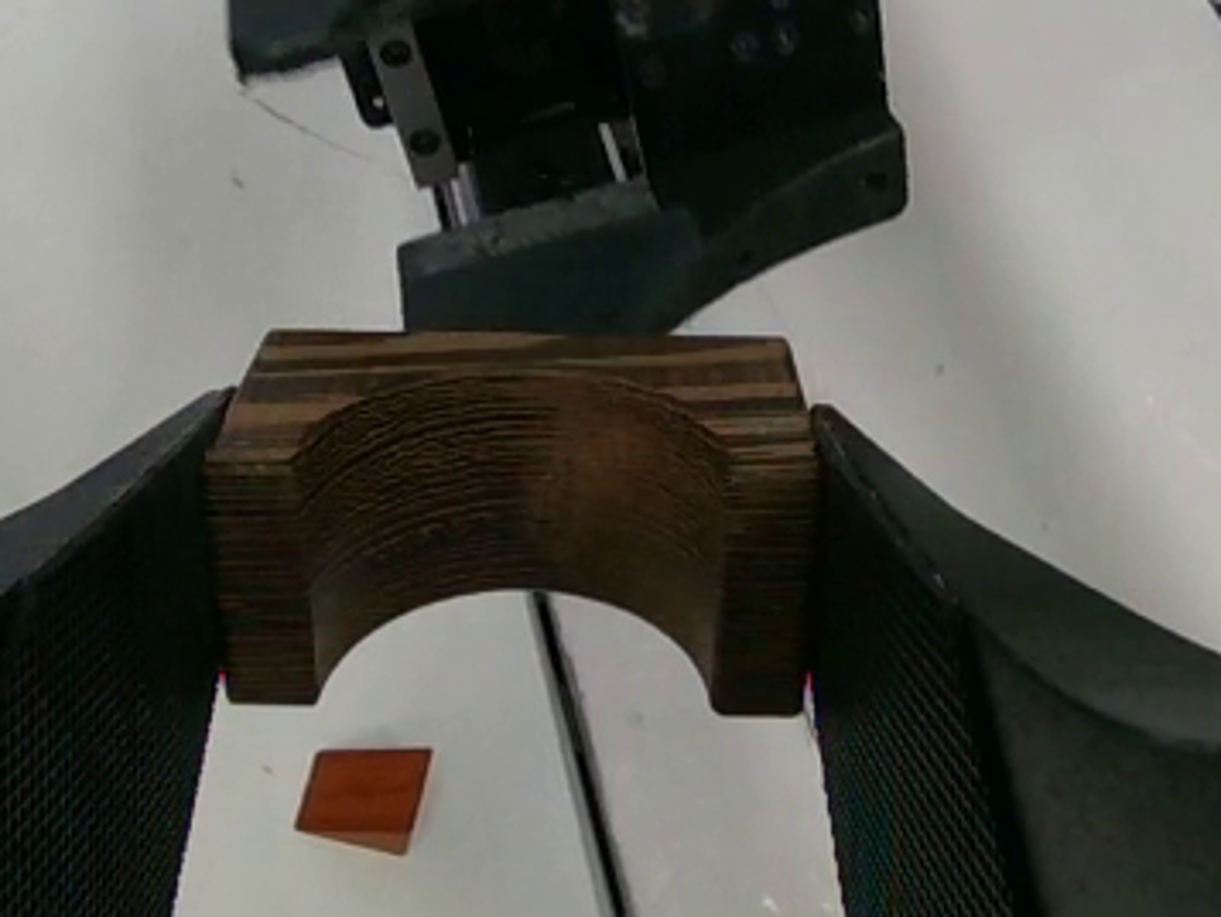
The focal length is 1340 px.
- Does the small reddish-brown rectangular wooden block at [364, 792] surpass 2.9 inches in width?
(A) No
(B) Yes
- A
